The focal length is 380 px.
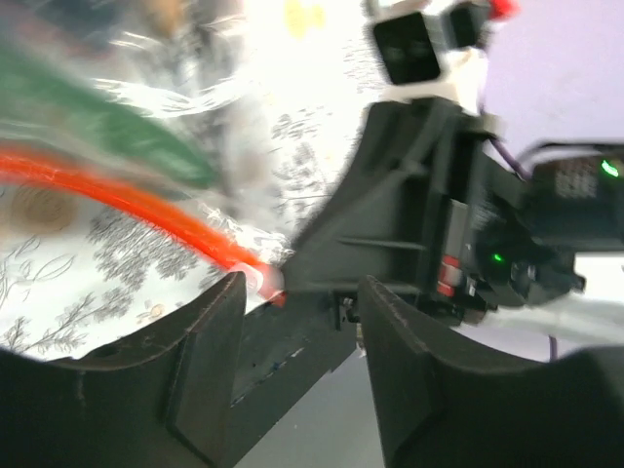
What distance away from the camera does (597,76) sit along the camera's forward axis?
1.792ft

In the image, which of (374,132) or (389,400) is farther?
(374,132)

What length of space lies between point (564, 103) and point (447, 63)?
0.496 m

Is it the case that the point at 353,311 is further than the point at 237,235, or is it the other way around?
the point at 353,311

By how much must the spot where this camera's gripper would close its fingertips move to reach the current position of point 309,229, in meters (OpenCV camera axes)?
(0.004, -0.022, 0.031)

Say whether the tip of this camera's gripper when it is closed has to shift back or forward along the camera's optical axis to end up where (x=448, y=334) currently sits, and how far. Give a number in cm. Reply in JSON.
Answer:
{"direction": "back", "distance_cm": 6.2}

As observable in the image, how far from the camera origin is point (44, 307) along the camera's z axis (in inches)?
7.40

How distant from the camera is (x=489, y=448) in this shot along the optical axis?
5.0 cm

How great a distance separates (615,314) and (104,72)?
40.6cm

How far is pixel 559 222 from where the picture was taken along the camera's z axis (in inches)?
8.77

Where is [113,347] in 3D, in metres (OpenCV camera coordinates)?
(-0.040, 0.023, 0.079)

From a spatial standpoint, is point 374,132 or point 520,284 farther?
point 520,284

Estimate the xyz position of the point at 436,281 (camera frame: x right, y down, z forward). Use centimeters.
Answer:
(6.9, 2.3, 19.8)

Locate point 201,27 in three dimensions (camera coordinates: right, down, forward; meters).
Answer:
(-0.067, -0.137, 0.248)

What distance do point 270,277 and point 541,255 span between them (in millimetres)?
211

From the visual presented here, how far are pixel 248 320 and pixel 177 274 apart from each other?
0.087 metres

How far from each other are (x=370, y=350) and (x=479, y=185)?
0.423 feet

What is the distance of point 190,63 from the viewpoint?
0.244 meters

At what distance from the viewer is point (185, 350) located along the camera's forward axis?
76mm

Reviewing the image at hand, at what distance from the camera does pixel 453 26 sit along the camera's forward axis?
0.199 meters

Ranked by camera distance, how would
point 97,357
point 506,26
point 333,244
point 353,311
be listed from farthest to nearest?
1. point 506,26
2. point 353,311
3. point 333,244
4. point 97,357

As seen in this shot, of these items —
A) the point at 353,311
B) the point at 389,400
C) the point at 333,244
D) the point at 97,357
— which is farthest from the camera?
the point at 353,311

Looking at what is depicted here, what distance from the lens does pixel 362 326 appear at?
5.15 inches

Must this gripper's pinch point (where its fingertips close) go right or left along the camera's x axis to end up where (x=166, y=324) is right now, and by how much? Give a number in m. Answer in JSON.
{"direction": "left", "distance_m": 0.032}

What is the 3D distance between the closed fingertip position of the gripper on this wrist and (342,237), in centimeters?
4.2

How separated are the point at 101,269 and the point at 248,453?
0.719ft

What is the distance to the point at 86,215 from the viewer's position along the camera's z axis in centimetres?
20.0
